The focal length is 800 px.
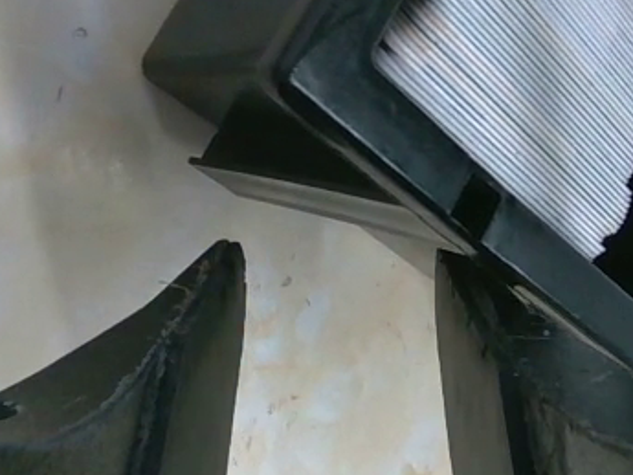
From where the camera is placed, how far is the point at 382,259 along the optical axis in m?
0.199

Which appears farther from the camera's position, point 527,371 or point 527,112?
point 527,112

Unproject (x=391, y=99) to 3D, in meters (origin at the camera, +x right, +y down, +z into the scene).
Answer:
(0.009, -0.017, 0.095)

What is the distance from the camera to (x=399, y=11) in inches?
3.79

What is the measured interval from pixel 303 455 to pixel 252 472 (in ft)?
0.046

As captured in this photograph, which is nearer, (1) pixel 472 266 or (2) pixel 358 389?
(1) pixel 472 266

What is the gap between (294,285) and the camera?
0.608ft

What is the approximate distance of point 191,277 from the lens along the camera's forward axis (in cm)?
12.4

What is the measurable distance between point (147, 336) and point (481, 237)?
0.148 feet

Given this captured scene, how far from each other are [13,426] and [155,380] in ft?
0.065

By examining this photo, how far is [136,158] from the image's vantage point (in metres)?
0.160

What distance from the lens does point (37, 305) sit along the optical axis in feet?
0.506

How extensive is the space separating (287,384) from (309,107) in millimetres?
111

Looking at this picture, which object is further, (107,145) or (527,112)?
(107,145)

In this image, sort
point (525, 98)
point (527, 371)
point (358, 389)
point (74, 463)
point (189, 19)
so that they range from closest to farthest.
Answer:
point (74, 463), point (527, 371), point (525, 98), point (189, 19), point (358, 389)

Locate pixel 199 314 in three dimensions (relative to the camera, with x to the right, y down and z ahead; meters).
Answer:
(-0.015, 0.010, 0.106)

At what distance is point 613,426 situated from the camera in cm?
7.0

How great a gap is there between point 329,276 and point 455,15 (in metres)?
0.099

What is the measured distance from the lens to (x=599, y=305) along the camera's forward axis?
0.404 ft

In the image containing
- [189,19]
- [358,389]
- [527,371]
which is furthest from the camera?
[358,389]

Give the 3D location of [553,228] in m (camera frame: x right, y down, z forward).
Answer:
(0.035, -0.001, 0.116)

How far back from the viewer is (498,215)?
109 mm

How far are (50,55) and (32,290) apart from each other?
4.5 centimetres
